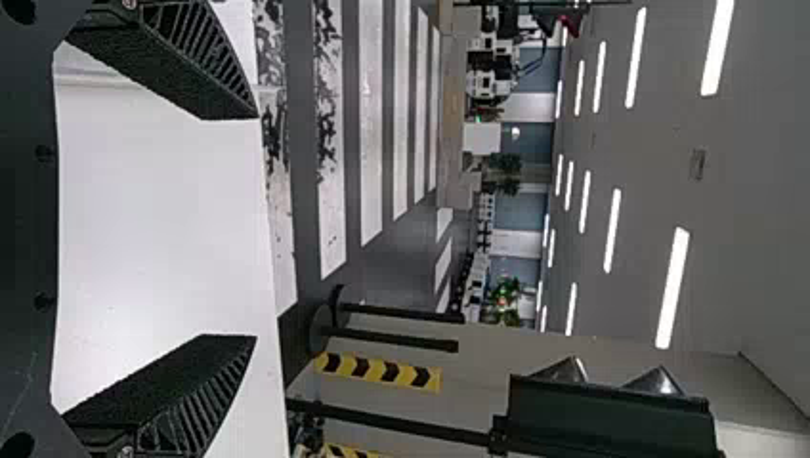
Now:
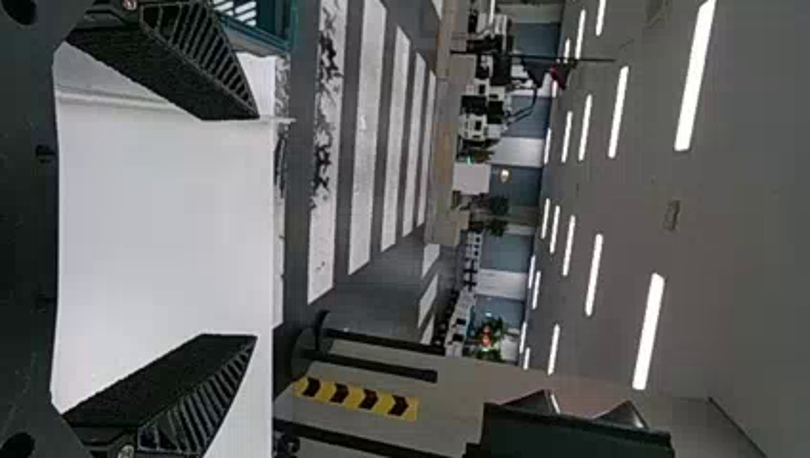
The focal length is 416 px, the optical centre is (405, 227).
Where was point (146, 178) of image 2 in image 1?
[89, 176]
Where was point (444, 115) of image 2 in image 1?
[450, 73]
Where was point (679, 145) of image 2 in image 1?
[705, 90]
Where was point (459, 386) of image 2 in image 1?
[481, 355]
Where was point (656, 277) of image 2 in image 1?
[680, 231]
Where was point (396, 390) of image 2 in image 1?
[417, 361]
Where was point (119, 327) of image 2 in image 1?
[77, 364]
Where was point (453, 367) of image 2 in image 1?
[474, 335]
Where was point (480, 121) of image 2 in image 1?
[488, 77]
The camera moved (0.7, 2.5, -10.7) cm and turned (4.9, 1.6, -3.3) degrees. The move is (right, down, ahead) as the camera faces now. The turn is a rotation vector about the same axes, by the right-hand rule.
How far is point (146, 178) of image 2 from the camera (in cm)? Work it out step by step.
Match in image 1: (89, 176)
Lens distortion: small
Without the rotation = (89, 176) rotated by (-4.9, -1.6, 3.3) degrees = (76, 192)
Disparity in x = 76 − 146 = -70 px
Pixels from centre = 76 − 405 = -329 px
Depth = (focal length × move right − pixels from centre × move ahead) ÷ disparity = (416 × 0.7 − (-329) × (-10.7)) ÷ (-70) = (291.2 − 3520.3) ÷ (-70) = -3229.1 ÷ (-70) = 46.1 cm
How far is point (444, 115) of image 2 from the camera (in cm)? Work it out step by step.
Match in image 1: (450, 73)
Lens distortion: small
Without the rotation = (450, 73) rotated by (-4.9, -1.6, 3.3) degrees = (445, 115)
Disparity in x = 445 − 444 = 1 px, too small to triangulate
Depth ≈ 694.5 cm
